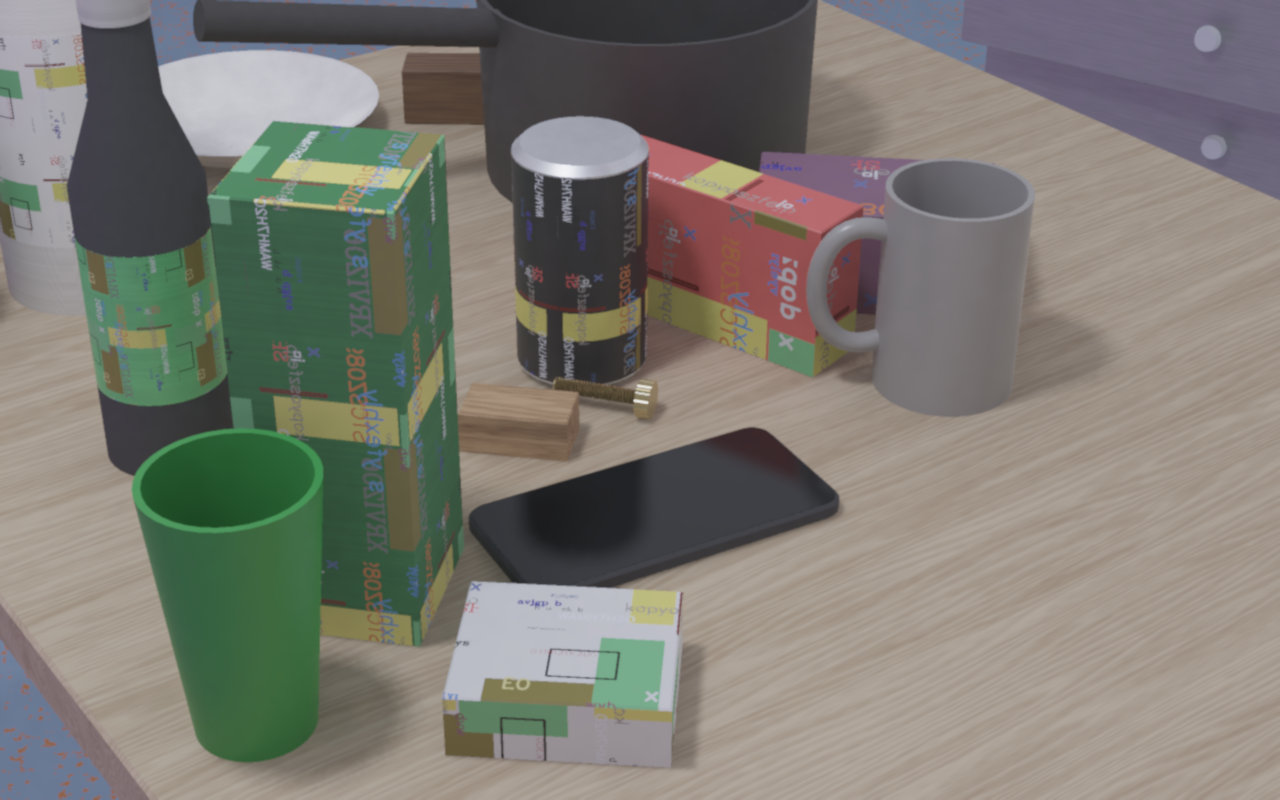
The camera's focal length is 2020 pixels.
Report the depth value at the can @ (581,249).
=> Approx. 96.1 centimeters.
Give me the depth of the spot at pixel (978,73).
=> Approx. 136.6 centimeters.
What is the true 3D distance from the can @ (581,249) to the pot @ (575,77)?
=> Approx. 18.4 centimeters.
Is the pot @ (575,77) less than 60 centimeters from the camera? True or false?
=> False.
